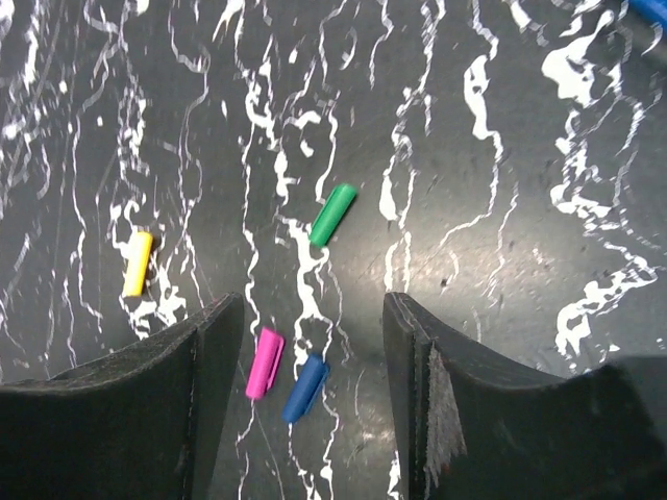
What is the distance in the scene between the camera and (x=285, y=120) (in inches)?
10.77

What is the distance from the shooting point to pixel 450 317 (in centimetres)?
23.6

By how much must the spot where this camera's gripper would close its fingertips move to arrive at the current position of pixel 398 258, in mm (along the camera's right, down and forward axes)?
(47, -14, 97)

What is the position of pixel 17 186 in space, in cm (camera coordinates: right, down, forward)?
(-24.6, -5.2, 31.5)

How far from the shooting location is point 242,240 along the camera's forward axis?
269mm

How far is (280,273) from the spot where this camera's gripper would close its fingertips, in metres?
0.115

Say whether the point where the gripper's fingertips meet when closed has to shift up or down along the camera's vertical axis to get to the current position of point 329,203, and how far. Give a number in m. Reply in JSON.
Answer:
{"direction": "up", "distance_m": 0.047}

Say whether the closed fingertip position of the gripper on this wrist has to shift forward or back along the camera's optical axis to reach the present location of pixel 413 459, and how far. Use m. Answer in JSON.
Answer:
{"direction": "back", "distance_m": 0.048}

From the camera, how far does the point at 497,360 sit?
0.082 meters

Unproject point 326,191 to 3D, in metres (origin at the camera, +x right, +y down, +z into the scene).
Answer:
(-0.005, -0.040, 0.261)

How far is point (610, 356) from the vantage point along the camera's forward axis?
0.709 ft

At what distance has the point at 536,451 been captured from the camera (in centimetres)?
4.9

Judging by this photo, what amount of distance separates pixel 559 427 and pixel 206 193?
10.50 inches

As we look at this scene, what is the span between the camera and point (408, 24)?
0.866ft

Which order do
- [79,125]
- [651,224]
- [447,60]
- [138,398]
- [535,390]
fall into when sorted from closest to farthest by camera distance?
[535,390] < [138,398] < [651,224] < [447,60] < [79,125]

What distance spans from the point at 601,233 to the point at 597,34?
119mm

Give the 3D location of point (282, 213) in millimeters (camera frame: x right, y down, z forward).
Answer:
(-33, -26, 266)

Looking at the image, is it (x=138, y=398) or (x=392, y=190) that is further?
(x=392, y=190)

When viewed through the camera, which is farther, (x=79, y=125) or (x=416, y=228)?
(x=79, y=125)

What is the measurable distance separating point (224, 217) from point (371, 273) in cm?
10.6

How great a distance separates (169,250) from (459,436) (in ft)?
0.831

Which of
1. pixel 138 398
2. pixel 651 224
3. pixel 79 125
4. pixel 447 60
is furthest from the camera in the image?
pixel 79 125

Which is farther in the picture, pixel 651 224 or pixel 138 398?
pixel 651 224

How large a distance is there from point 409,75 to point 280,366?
0.656 feet

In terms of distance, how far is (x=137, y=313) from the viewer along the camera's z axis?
0.915 feet

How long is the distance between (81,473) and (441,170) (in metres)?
0.231

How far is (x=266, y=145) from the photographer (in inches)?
10.80
